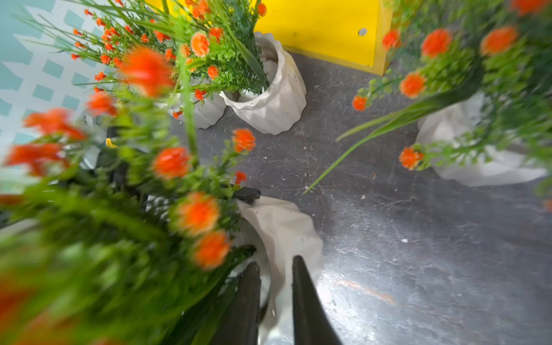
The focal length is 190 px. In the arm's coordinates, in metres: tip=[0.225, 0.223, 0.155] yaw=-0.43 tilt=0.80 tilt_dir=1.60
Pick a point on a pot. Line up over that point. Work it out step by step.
Pot: pixel (271, 111)
Where the gripper would land: (324, 242)
Offset right in the picture ≈ -0.040 m
Offset up in the picture ≈ 0.133 m
Picture right, in the arm's axes = (cos(yaw), sin(yaw)) = (cos(-0.43), sin(-0.43)) = (0.909, -0.417)
Picture up, in the arm's axes = (-sin(yaw), cos(yaw)) = (0.417, 0.909)
Move = offset right × picture right + offset up × picture up = -0.040 × (0.909, -0.417) + 0.133 × (0.417, 0.909) = (0.019, 0.138) m
Target = tip + move = (0.225, 0.223) + (0.019, 0.138) = (0.244, 0.361) m
Length of the move = √(0.019² + 0.138²) = 0.139 m
Lined up already (within 0.02 m)? 0.139 ≥ 0.02, so no
